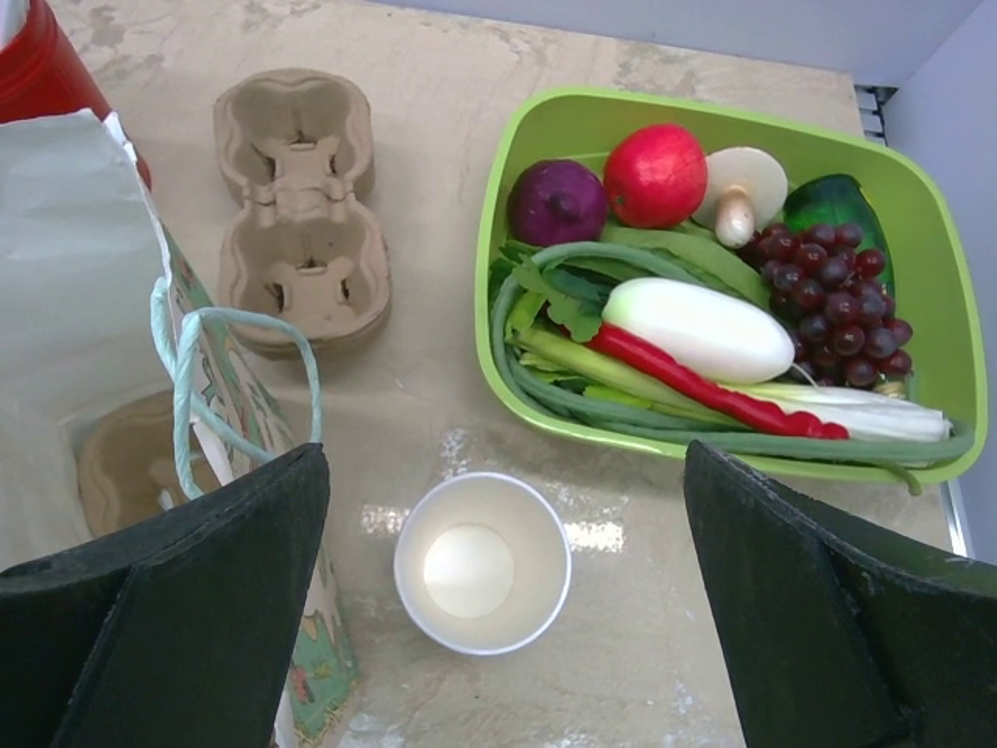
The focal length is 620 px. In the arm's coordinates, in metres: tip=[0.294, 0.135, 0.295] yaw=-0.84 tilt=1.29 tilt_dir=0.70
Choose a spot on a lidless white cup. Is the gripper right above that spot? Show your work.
Lidless white cup: at (483, 553)
Where the gripper would land: (464, 579)
Offset right in the picture ≈ 0.012 m
Offset up in the picture ≈ 0.018 m
Picture right, in the arm's axes = (cos(yaw), sin(yaw)) = (cos(-0.84), sin(-0.84)) = (0.667, -0.745)
Picture up, in the arm's axes = (-sin(yaw), cos(yaw)) = (0.745, 0.667)
Move = offset right × picture right + offset up × picture up = 0.012 × (0.667, -0.745) + 0.018 × (0.745, 0.667) = (0.021, 0.003) m
New position = tip + move = (0.294, 0.135) + (0.021, 0.003) = (0.315, 0.138) m
Distance to move = √(0.021² + 0.003²) = 0.021 m
Lined up (within 0.02 m)? 0.021 ≥ 0.02, so no
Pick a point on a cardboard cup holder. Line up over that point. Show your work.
Cardboard cup holder: at (302, 250)
Where the gripper would land: (464, 579)
Offset right in the picture ≈ -0.121 m
Offset up in the picture ≈ 0.213 m
Picture right, in the arm's axes = (cos(yaw), sin(yaw)) = (cos(-0.84), sin(-0.84)) = (0.667, -0.745)
Picture up, in the arm's axes = (-sin(yaw), cos(yaw)) = (0.745, 0.667)
Move = offset right × picture right + offset up × picture up = -0.121 × (0.667, -0.745) + 0.213 × (0.745, 0.667) = (0.078, 0.232) m
New position = tip + move = (0.294, 0.135) + (0.078, 0.232) = (0.372, 0.367) m
Distance to move = √(0.078² + 0.232²) = 0.245 m
Lined up to begin with (within 0.02 m)? 0.245 ≥ 0.02, so no
